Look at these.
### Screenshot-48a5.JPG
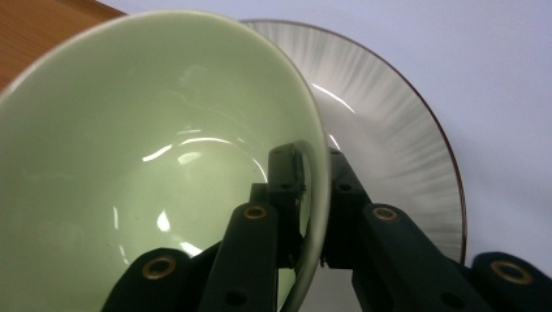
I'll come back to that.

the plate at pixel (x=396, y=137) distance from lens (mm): 133
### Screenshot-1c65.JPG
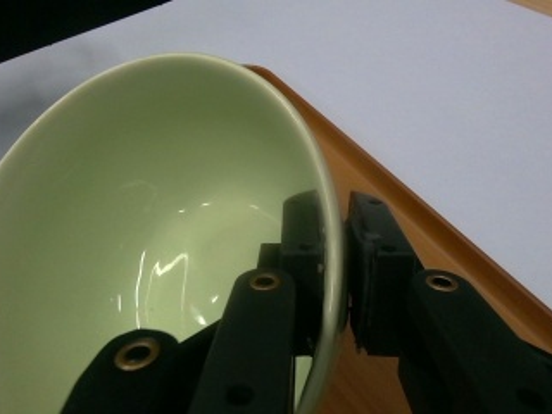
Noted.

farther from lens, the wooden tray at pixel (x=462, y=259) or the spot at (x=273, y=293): wooden tray at pixel (x=462, y=259)
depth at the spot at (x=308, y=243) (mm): 76
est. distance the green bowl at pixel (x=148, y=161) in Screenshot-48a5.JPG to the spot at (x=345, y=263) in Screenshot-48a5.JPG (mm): 108
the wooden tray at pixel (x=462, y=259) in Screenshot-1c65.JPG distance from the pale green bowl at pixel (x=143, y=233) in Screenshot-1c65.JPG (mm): 148
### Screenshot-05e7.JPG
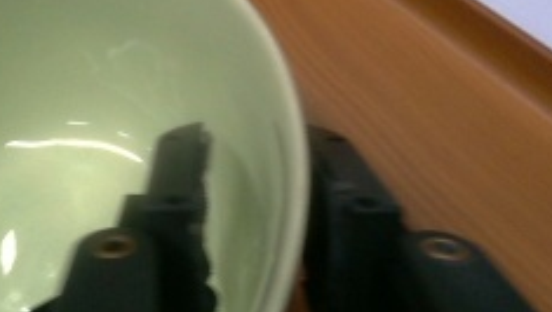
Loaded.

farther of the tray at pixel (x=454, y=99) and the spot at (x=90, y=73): tray at pixel (x=454, y=99)
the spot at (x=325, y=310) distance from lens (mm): 80
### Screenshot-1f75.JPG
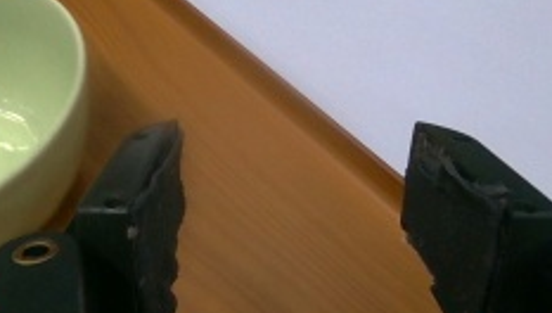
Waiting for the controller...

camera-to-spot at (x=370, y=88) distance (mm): 259
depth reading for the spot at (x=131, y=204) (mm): 73
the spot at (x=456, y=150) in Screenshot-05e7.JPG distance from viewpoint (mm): 144
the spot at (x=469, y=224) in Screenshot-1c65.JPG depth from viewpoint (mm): 198
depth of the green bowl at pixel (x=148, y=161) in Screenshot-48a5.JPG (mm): 141
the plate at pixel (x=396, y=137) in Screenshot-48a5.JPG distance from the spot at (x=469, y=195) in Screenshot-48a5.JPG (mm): 47
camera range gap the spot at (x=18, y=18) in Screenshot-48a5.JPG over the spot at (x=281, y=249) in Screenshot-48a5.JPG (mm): 148
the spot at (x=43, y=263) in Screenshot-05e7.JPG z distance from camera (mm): 118
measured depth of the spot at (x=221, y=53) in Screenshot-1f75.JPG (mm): 260
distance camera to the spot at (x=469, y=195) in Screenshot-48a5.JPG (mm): 137
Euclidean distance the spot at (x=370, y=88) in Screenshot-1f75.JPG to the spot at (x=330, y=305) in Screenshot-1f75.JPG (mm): 115
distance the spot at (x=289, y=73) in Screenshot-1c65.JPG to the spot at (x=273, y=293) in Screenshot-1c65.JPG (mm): 276
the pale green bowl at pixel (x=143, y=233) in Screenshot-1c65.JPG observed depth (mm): 131
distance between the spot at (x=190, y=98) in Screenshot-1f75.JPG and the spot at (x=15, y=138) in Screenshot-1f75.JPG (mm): 80
